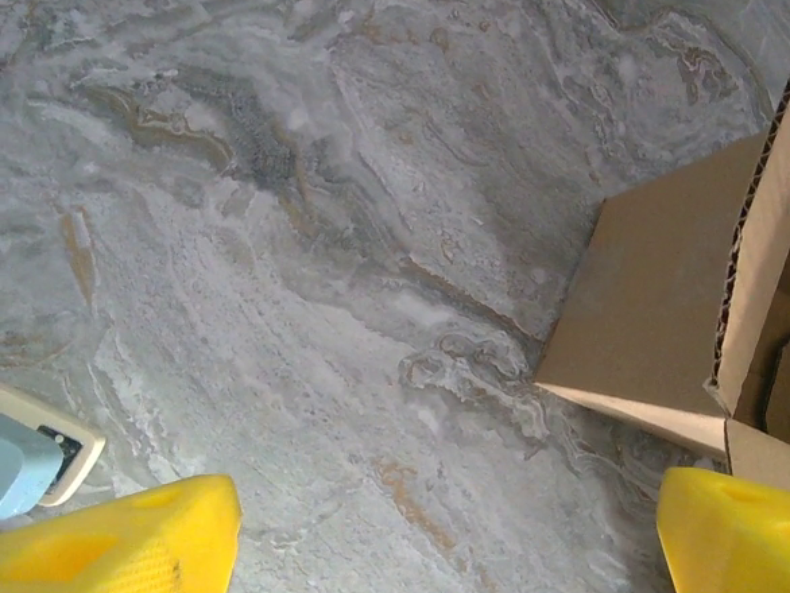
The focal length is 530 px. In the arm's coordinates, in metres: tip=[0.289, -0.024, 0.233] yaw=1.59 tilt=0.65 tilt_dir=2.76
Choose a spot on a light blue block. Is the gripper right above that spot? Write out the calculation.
Light blue block: pixel (31, 456)
Going straight down, the gripper lands at: (334, 417)
Gap right in the image ≈ -0.125 m
Gap up in the image ≈ -0.010 m
Image right, in the arm's axes = (cos(yaw), sin(yaw)) = (cos(1.59), sin(1.59)) = (-0.019, 1.000)
Image up, in the arm's axes = (-sin(yaw), cos(yaw)) = (-1.000, -0.019)
Move = gap right × image right + gap up × image up = -0.125 × (-0.019, 1.000) + (-0.010) × (-1.000, -0.019) = (0.012, -0.125) m
Goal = tip + move = (0.289, -0.024) + (0.012, -0.125) = (0.301, -0.149) m
Distance to move = √(0.012² + (-0.125)²) = 0.126 m
Lined up (within 0.02 m)? 0.126 ≥ 0.02, so no
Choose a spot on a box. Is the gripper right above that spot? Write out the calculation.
Box: pixel (654, 340)
Going straight down, the gripper lands at: (334, 417)
Gap right in the image ≈ 0.127 m
Gap up in the image ≈ 0.039 m
Image right, in the arm's axes = (cos(yaw), sin(yaw)) = (cos(1.59), sin(1.59)) = (-0.019, 1.000)
Image up, in the arm's axes = (-sin(yaw), cos(yaw)) = (-1.000, -0.019)
Move = gap right × image right + gap up × image up = 0.127 × (-0.019, 1.000) + 0.039 × (-1.000, -0.019) = (-0.041, 0.126) m
Goal = tip + move = (0.289, -0.024) + (-0.041, 0.126) = (0.248, 0.102) m
Distance to move = √((-0.041)² + 0.126²) = 0.133 m
Lined up (within 0.02 m)? 0.133 ≥ 0.02, so no
